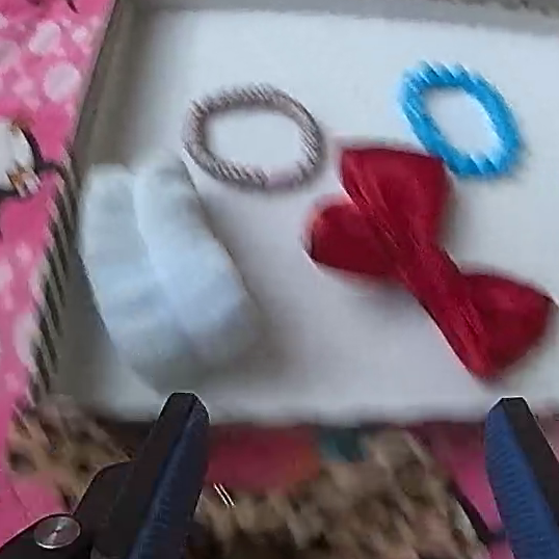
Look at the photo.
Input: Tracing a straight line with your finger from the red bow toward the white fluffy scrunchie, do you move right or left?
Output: Left.
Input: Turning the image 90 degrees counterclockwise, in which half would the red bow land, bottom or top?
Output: Top.
